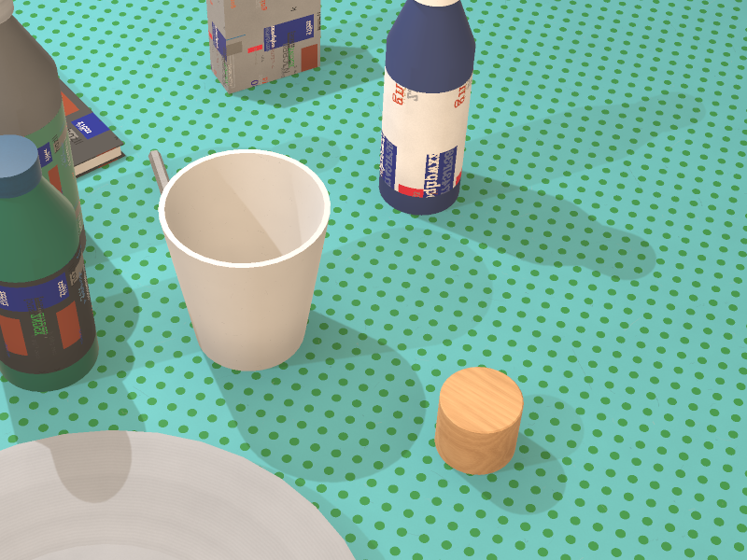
How much more distant from the viewpoint is pixel column 579, row 293 than the cylinder near column 478, row 420, in cm? Return JSON.
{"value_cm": 11.1}
What's the depth of the cup near column 246, row 228 in this frame, in cm? Return JSON.
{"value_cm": 72.9}
Is pixel column 6, row 97 in excess of 53 centimetres from the lens? Return JSON.
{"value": true}
What distance separates pixel column 373, row 448 from the cylinder near column 478, row 420, in cm? Return JSON.
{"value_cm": 6.3}
Could you estimate how far pixel column 309, row 219 is from the camera, in cm? Return JSON.
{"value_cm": 70.2}
Who's closer to the camera, pixel column 59, row 23 or pixel column 737, row 326? Return JSON.
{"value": "pixel column 737, row 326"}
